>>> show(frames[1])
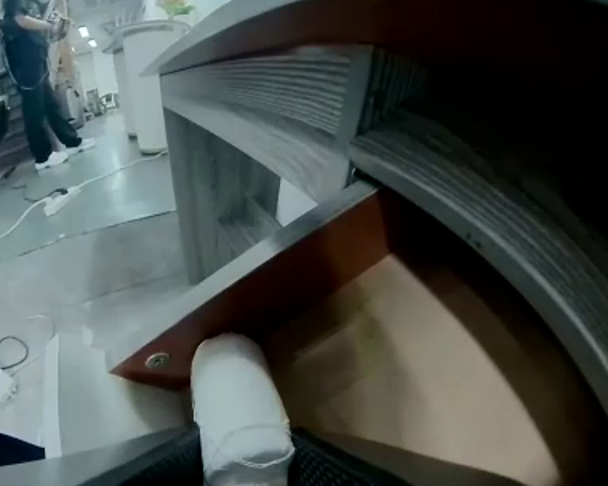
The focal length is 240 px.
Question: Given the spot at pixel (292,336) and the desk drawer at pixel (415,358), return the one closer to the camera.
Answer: desk drawer at pixel (415,358)

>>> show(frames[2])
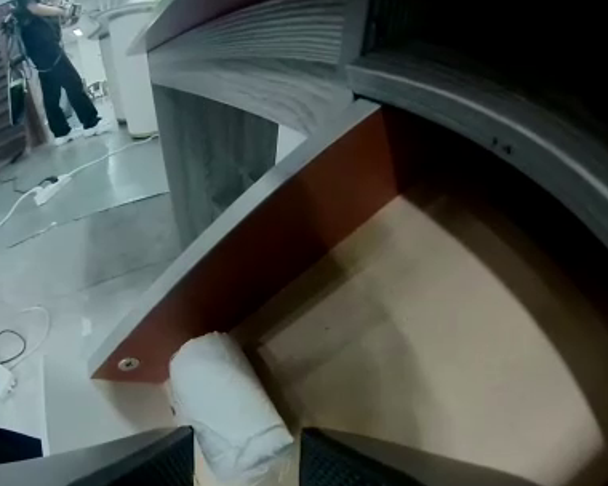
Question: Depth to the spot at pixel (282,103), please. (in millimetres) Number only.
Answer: 134

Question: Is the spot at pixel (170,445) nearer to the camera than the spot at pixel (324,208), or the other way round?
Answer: spot at pixel (170,445)

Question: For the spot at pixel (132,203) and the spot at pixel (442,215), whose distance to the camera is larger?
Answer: spot at pixel (132,203)

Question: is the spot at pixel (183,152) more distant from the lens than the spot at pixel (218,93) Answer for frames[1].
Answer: yes

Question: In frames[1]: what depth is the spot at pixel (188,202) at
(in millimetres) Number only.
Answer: 673

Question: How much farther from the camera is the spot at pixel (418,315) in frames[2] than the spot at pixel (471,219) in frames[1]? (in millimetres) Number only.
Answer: 32

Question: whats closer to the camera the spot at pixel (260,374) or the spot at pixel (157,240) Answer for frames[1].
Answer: spot at pixel (260,374)

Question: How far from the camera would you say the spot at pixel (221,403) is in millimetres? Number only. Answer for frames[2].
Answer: 78

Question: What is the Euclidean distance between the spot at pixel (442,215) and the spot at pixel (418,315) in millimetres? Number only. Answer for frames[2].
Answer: 49

